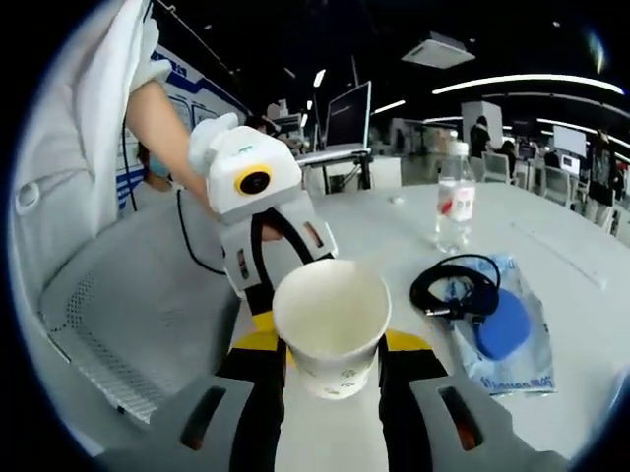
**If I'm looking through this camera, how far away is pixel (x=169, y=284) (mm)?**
201 millimetres

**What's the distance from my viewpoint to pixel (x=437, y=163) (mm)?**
3978 millimetres

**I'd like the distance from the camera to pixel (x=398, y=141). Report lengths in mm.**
4375 millimetres

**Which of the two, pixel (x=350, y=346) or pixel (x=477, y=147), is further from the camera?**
Pixel (x=477, y=147)

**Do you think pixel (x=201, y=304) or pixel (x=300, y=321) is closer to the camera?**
Pixel (x=300, y=321)

